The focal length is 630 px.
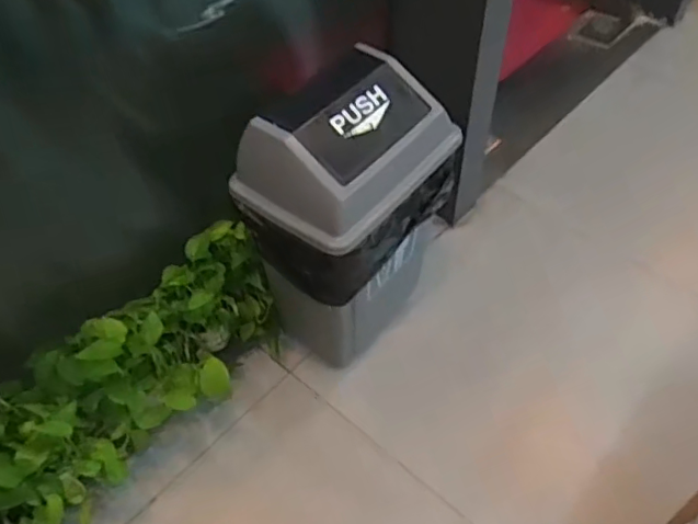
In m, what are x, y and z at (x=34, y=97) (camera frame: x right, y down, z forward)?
(-1.045, -0.548, 2.106)

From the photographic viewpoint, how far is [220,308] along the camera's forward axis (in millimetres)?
1280

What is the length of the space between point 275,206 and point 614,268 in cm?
124.1

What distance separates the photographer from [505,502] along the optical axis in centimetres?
136.5

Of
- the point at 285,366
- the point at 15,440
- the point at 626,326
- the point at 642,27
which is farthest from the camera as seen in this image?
the point at 642,27

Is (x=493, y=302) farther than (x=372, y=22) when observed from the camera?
Yes

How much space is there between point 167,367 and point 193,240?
0.258 metres

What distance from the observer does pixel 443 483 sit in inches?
52.66

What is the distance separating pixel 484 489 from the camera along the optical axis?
4.454 feet

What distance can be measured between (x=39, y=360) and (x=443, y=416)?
81.8 centimetres

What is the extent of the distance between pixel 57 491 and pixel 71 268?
0.437 m

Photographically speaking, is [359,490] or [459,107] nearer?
[359,490]

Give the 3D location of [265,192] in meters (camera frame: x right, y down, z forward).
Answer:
(-0.140, -0.117, 1.068)

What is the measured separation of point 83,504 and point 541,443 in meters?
1.026

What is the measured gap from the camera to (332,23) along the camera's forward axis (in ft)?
4.324

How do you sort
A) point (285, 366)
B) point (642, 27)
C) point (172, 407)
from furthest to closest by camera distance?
point (642, 27)
point (285, 366)
point (172, 407)

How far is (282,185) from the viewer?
1041 millimetres

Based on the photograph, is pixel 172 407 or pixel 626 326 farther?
pixel 626 326

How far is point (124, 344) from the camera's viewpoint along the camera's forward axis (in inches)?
44.84

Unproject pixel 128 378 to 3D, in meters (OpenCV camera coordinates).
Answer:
(-0.389, 0.206, 1.118)

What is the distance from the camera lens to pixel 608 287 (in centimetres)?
192.4

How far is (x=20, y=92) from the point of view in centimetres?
208.3

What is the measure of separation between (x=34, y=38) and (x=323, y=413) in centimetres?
157.7
